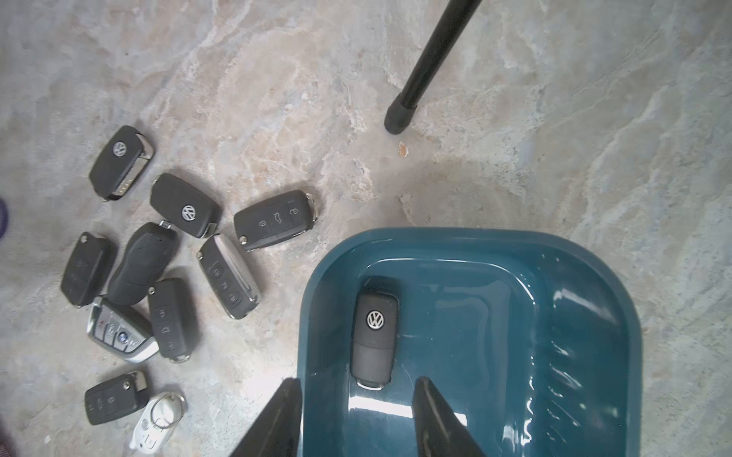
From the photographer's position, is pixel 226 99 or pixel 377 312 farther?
pixel 226 99

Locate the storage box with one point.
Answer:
(474,236)

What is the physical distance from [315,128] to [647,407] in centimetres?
31.1

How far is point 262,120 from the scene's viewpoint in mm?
229

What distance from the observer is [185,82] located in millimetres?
245

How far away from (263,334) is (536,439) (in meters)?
0.22

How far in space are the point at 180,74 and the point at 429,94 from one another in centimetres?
23.4

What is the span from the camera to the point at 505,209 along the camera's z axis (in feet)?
0.63

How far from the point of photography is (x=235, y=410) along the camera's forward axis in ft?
0.76

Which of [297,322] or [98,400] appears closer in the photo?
[297,322]

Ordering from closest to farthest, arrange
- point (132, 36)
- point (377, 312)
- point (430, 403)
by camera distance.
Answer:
point (430, 403), point (377, 312), point (132, 36)

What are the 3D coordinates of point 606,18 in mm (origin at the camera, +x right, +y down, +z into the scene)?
(177, -147, 180)

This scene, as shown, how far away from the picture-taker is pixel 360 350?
0.19m

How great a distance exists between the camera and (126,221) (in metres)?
0.26

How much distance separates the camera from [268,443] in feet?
0.21

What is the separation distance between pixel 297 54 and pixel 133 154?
17.2cm

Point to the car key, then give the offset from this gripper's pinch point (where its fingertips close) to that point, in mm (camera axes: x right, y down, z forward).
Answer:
(375, 336), offset (14, 14, 92)

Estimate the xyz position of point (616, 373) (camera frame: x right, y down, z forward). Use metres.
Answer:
(0.130, 0.061, 0.127)

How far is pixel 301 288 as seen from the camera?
0.725ft
